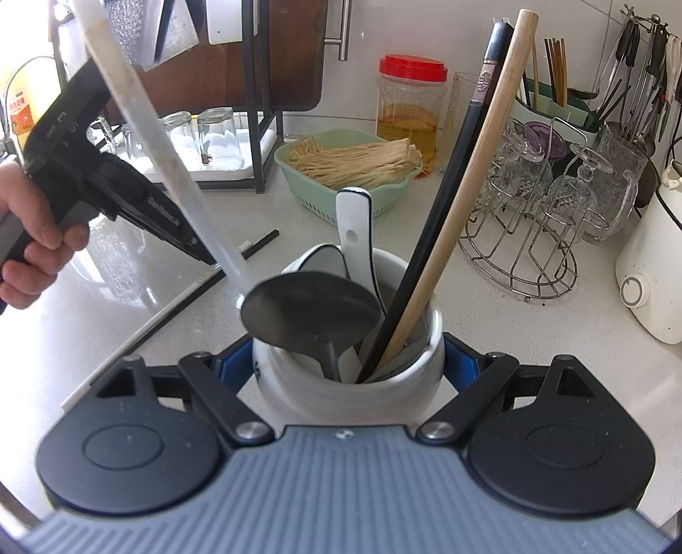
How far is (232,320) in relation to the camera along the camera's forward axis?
0.819 feet

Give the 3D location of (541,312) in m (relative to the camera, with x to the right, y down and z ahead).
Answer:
(0.199, 0.046, 0.274)

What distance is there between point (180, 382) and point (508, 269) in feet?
1.08

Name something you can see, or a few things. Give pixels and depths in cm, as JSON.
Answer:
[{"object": "white ceramic utensil jar", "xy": [341, 392], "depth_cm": 9.1}]

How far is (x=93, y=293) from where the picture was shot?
0.25 m

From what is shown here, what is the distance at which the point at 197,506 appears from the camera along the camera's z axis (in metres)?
0.04

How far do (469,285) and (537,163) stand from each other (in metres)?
0.15

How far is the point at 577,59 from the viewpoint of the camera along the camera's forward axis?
1.084ft

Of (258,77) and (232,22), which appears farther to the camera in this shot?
(258,77)

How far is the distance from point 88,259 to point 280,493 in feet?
1.26

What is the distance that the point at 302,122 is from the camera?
0.48 meters

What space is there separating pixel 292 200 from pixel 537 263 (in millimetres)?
301

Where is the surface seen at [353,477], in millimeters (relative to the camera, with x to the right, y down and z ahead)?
(1, 35, 44)

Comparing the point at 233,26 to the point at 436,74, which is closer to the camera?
the point at 233,26

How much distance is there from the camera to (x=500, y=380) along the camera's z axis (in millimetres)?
70

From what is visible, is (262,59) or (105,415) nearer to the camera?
(105,415)

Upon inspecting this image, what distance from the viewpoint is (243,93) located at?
0.36 metres

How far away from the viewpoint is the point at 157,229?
0.17 m
